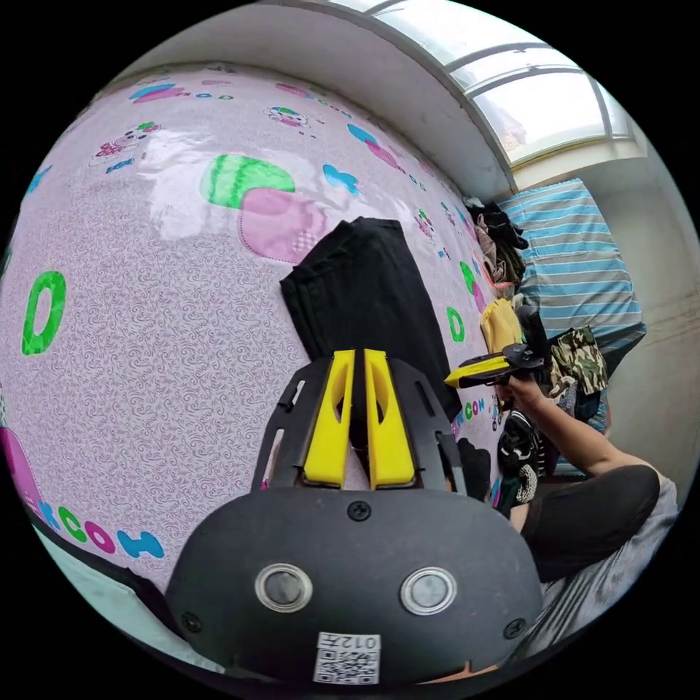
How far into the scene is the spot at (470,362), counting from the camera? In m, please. About 0.328 m.
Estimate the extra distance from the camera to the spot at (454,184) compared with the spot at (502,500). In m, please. About 0.468 m.
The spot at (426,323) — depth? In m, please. About 0.308 m.
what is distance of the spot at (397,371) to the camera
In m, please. About 0.104 m.
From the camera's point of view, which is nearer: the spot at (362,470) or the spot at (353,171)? The spot at (362,470).
